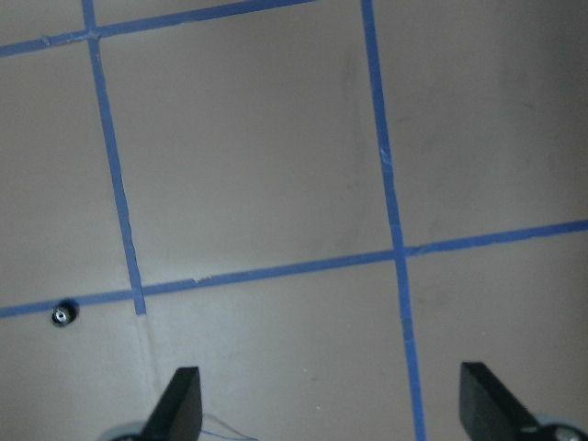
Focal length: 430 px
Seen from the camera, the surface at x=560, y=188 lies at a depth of 38.5 cm.
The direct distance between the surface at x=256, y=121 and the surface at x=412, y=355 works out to 26.0 cm.
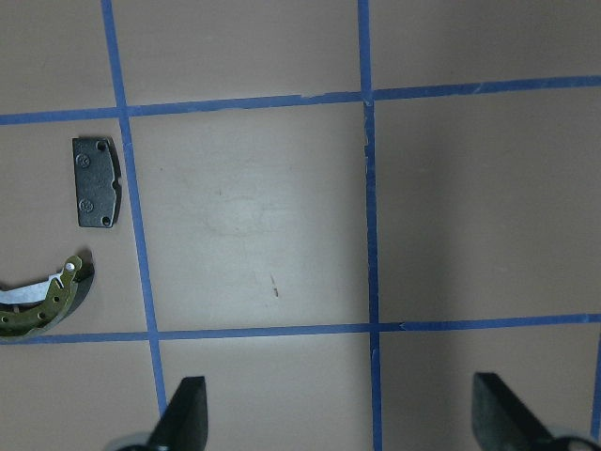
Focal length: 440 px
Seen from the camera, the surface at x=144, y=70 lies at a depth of 41.7 cm.
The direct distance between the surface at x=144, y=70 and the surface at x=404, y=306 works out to 35.1 cm.
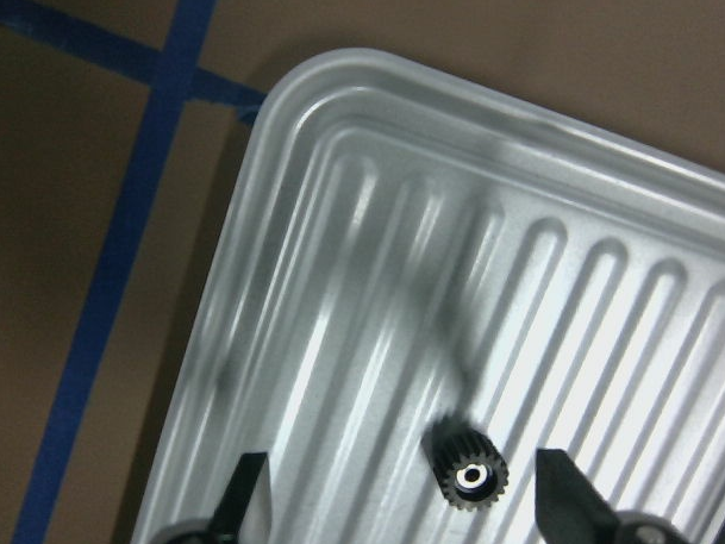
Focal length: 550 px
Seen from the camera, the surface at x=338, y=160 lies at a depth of 15.9 cm.
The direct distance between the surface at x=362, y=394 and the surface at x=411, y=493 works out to 3.8 cm.
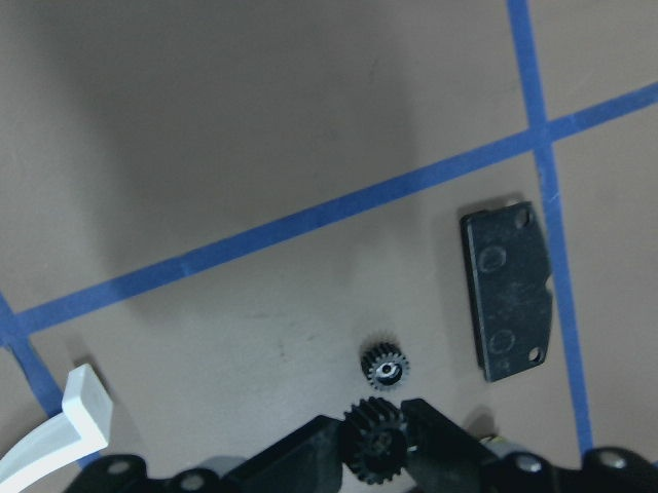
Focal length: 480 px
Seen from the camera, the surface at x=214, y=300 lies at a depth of 20.4 cm.
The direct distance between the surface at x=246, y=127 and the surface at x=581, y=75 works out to 15.5 cm.
